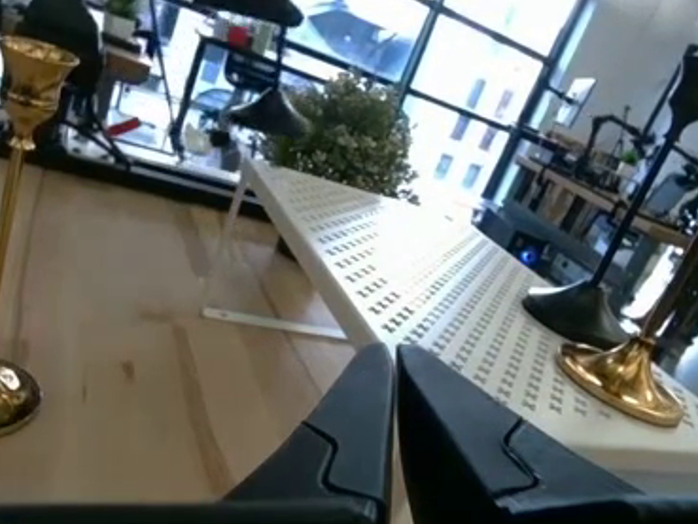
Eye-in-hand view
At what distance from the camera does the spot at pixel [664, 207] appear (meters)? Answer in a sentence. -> The distance between the lens and the spot at pixel [664, 207] is 2.55 meters.
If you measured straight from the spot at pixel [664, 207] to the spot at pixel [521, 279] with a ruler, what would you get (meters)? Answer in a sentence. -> The straight-line distance between the spot at pixel [664, 207] and the spot at pixel [521, 279] is 2.41 meters.
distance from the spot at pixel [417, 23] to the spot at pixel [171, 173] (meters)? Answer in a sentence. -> The 3D distance between the spot at pixel [417, 23] and the spot at pixel [171, 173] comes to 3.29 meters.
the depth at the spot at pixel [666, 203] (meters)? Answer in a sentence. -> Measured from the camera, the spot at pixel [666, 203] is 2.56 meters away.
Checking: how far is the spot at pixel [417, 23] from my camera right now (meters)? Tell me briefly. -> The spot at pixel [417, 23] sits 3.70 meters from the camera.
